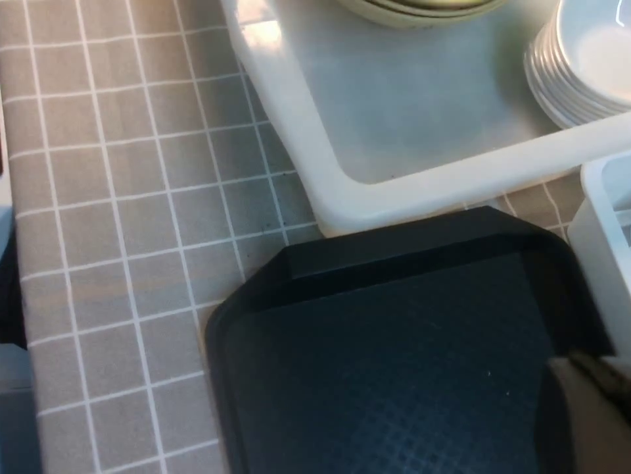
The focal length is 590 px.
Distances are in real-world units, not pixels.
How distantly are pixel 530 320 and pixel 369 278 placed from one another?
13.8 centimetres

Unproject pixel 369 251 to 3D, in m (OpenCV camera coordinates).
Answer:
(0.041, 0.011, 0.451)

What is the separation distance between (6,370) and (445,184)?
0.738 m

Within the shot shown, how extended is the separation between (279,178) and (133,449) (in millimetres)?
228

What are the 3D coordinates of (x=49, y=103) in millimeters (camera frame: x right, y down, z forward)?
(-210, -106, 498)

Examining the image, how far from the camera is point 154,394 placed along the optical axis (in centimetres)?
42.5

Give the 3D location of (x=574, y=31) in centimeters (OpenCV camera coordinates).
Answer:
(21.8, -17.3, 49.1)

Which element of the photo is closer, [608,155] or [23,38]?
[608,155]

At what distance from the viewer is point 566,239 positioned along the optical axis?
0.504 m

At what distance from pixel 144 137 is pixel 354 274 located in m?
0.203

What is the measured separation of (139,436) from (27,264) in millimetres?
148

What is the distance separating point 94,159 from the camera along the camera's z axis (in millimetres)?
484

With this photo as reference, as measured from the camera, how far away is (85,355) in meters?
0.430

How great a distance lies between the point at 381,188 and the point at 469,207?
0.180 m

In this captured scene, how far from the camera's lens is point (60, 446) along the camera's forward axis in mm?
407

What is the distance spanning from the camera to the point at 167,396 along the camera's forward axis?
1.395ft

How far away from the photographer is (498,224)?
0.474 metres

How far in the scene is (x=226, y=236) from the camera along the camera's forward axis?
0.473 meters

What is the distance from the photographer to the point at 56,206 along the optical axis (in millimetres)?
467
